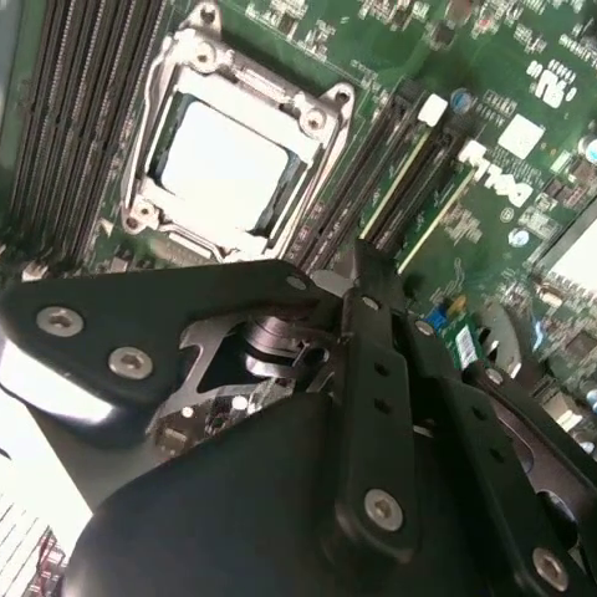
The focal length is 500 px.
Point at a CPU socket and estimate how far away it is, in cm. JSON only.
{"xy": [236, 152], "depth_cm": 19.5}
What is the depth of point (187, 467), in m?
0.067
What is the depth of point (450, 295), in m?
0.227
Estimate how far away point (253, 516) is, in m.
0.064
